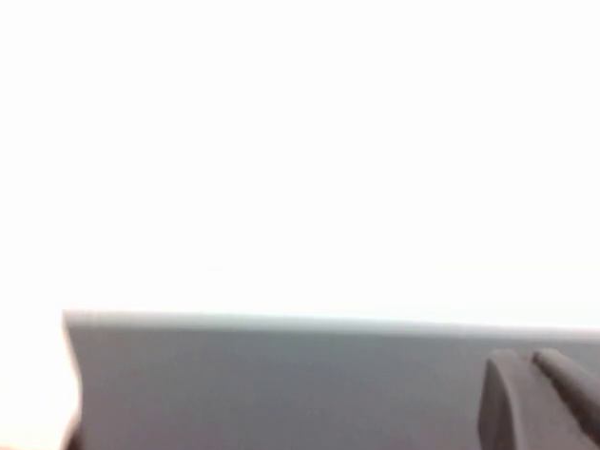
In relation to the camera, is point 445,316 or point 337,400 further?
point 445,316

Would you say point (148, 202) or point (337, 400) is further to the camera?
point (148, 202)

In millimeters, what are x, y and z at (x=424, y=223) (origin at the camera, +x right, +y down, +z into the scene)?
(128, -2, 594)

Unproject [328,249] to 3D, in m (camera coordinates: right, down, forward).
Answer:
(0.030, 0.026, 0.604)

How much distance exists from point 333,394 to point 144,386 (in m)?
0.156

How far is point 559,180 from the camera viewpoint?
57.8 cm

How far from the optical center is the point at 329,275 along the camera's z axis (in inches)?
24.14

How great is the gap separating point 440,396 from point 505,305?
0.173 m

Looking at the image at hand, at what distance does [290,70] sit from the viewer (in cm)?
54.1

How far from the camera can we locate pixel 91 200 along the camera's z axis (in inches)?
23.08

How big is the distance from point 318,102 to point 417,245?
0.598ft

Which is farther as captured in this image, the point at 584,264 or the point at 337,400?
the point at 584,264

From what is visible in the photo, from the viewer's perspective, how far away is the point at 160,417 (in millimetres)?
434

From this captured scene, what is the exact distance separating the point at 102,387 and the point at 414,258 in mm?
329

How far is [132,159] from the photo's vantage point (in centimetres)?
57.4

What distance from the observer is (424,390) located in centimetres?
50.5

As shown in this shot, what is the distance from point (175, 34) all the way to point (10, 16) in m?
0.152

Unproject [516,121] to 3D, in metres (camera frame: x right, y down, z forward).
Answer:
(0.206, -0.098, 0.556)

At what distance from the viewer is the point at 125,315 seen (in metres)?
0.567

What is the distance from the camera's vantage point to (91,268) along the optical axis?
60.6 centimetres

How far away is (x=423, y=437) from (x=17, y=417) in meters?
0.291
